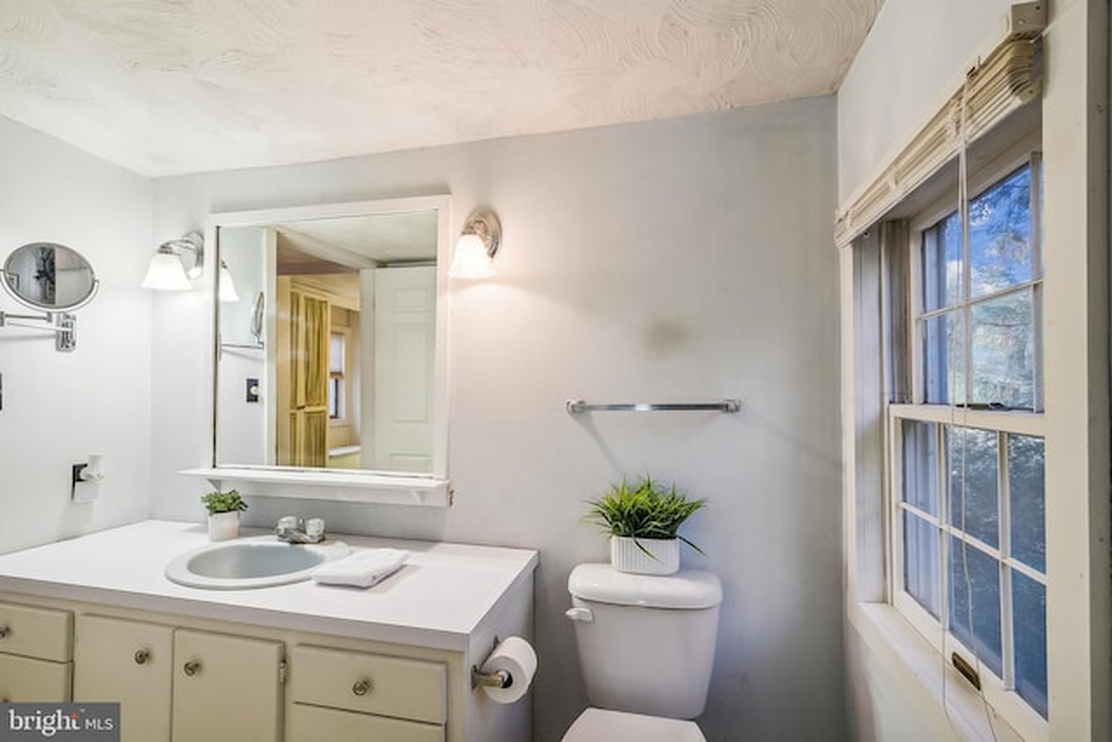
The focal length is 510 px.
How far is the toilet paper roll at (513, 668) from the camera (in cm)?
117.1
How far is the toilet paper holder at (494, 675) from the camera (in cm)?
116.4
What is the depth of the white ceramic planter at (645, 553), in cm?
143.7
